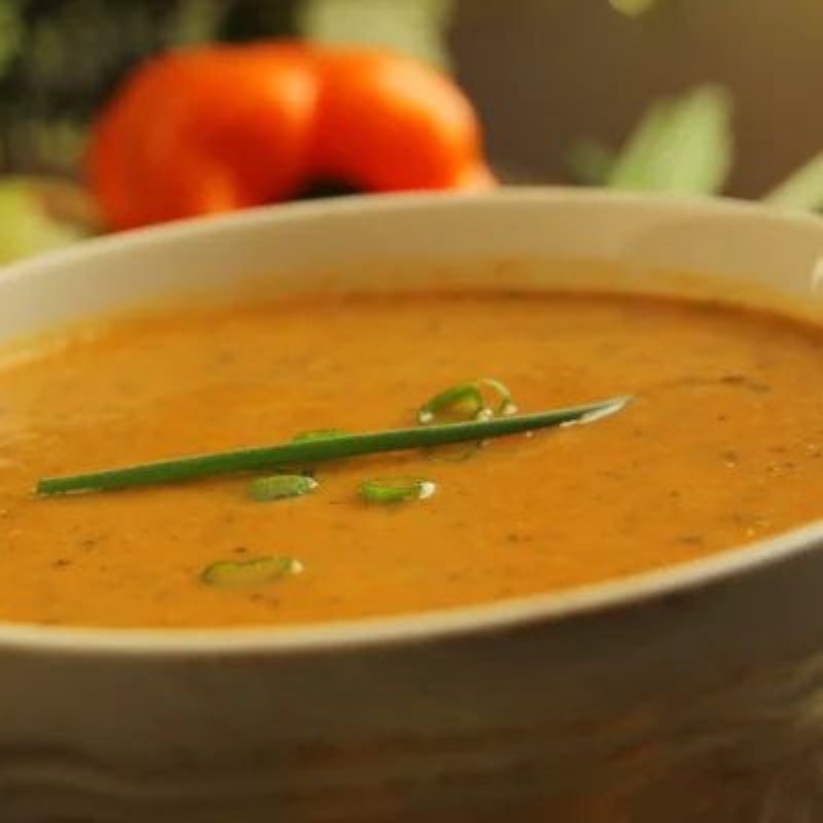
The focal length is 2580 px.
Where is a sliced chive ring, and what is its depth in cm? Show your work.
Position in the image: (249, 570)
Endpoints: (198, 577), (303, 566)
Span in pixels = sqrt((303 - 198)**2 + (577 - 566)**2) = 106 px
Real span ~ 1.2 cm
Distance = focal length * real span / span in pixels = 2580 * 1.2 / 106 = 29.2 cm
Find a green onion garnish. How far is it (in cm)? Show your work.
Position in the image: (324, 449)
Endpoints: (36, 490), (628, 400)
Span in pixels = sqrt((628 - 36)**2 + (490 - 400)**2) = 599 px
Real span ~ 7.2 cm
Distance = focal length * real span / span in pixels = 2580 * 7.2 / 599 = 31.0 cm
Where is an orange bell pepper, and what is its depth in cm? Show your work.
Position in the image: (276, 128)
Endpoints: (91, 145), (474, 116)
Span in pixels = sqrt((474 - 91)**2 + (145 - 116)**2) = 384 px
Real span ~ 8.1 cm
Distance = focal length * real span / span in pixels = 2580 * 8.1 / 384 = 54.4 cm
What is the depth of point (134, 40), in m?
0.688
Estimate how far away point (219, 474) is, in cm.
31.5
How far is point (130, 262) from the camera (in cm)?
37.5
